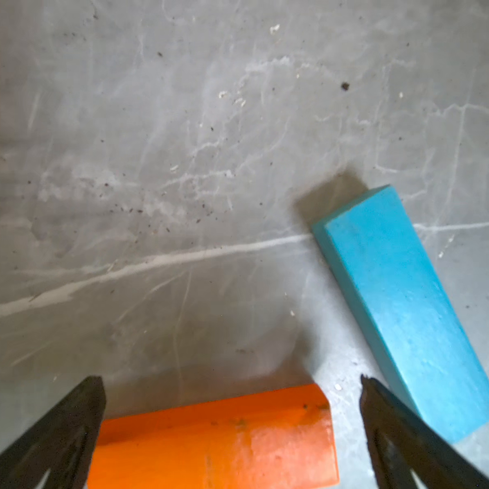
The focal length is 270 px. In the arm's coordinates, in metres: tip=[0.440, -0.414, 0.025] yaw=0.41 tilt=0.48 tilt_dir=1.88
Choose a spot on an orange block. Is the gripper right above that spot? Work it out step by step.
Orange block: at (212, 438)
Going straight down, the gripper lands at: (224, 373)
Gap right in the picture ≈ -0.005 m
Gap up in the picture ≈ -0.015 m
Picture right, in the arm's axes = (cos(yaw), sin(yaw)) = (cos(0.41), sin(0.41)) = (0.917, 0.399)
Picture up, in the arm's axes = (-sin(yaw), cos(yaw)) = (-0.399, 0.917)
Move = gap right * picture right + gap up * picture up = -0.005 * (0.917, 0.399) + (-0.015) * (-0.399, 0.917) = (0.001, -0.016) m
New position = tip + move = (0.440, -0.414) + (0.001, -0.016) = (0.441, -0.430) m
Distance to move = sqrt(0.001^2 + (-0.016)^2) = 0.016 m
Lined up (within 0.02 m)? 0.016 < 0.02, so yes
